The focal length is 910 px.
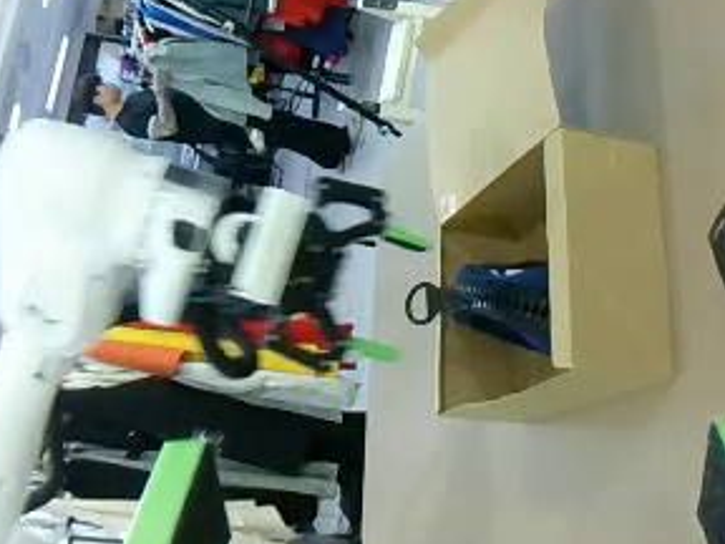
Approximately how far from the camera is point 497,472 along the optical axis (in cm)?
86.9

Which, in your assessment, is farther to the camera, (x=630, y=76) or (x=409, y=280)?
(x=409, y=280)

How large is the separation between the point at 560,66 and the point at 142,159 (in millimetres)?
408

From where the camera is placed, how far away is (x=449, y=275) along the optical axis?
84.1cm

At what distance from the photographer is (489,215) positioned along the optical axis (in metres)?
0.824

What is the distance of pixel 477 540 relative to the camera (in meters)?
0.897

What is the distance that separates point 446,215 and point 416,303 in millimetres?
135

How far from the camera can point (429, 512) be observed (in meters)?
1.016

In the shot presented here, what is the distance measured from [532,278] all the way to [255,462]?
1644mm

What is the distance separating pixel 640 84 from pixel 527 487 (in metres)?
0.371

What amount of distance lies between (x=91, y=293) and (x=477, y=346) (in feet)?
1.150

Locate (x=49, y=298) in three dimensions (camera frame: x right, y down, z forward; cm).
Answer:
(-23.2, 2.2, 65.3)

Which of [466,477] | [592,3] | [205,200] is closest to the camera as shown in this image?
[205,200]

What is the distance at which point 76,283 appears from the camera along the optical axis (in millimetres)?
655

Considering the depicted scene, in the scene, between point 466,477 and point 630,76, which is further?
point 466,477

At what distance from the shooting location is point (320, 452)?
2.260m

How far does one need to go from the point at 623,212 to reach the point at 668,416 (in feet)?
0.493

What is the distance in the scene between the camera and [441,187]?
858 millimetres

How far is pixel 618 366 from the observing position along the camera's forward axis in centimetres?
59.9

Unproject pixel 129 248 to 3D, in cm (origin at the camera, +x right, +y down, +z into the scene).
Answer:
(-17.1, -1.6, 65.7)

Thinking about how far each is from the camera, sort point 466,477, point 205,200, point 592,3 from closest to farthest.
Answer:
point 205,200 → point 592,3 → point 466,477

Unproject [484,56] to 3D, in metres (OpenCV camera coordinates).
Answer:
(0.107, -0.190, 0.789)
